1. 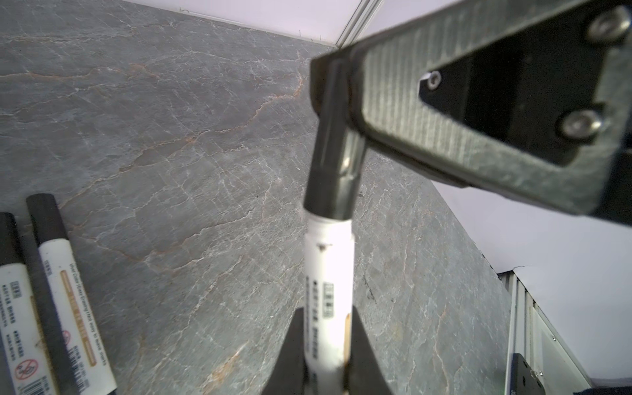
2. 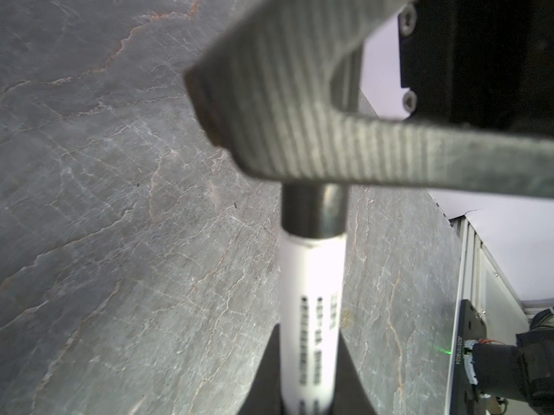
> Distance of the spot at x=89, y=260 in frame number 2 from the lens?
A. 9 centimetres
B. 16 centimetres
B
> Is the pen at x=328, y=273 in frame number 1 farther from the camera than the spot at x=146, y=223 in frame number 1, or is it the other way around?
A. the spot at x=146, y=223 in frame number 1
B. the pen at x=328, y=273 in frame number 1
A
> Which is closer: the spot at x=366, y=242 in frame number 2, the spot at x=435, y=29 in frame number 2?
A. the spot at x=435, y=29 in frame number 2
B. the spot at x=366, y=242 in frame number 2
A
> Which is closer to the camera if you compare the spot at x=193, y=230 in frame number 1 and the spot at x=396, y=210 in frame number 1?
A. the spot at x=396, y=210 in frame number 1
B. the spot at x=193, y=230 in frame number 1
B
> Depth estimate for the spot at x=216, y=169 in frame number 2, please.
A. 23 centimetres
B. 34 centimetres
A
